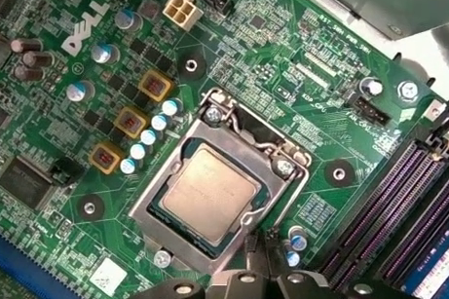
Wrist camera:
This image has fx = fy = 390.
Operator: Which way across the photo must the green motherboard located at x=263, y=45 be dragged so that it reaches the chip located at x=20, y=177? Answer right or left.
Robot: left
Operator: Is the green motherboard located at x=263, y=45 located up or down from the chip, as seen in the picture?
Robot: up
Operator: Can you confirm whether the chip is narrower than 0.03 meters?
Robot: yes
